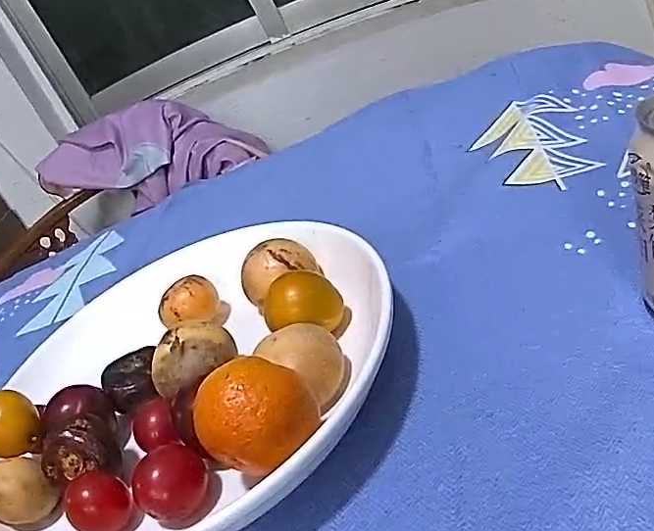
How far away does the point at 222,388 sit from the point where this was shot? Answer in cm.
21.2
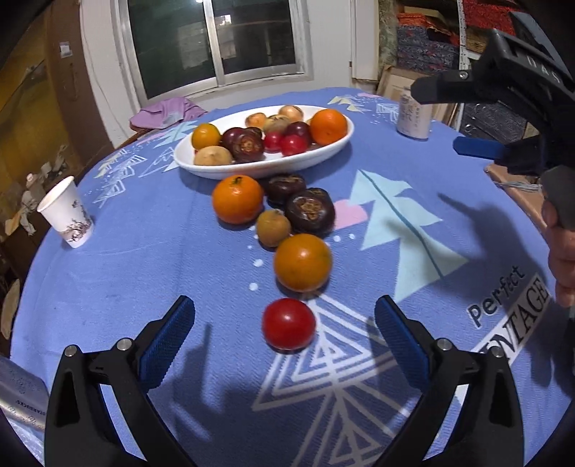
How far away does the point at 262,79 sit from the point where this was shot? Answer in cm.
115.3
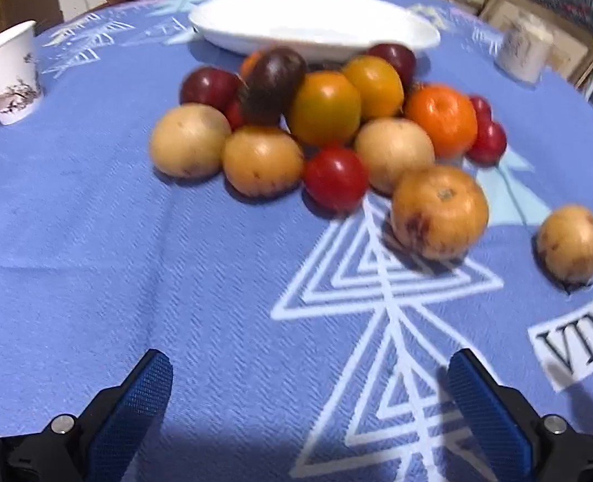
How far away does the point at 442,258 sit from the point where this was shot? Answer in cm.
13.7
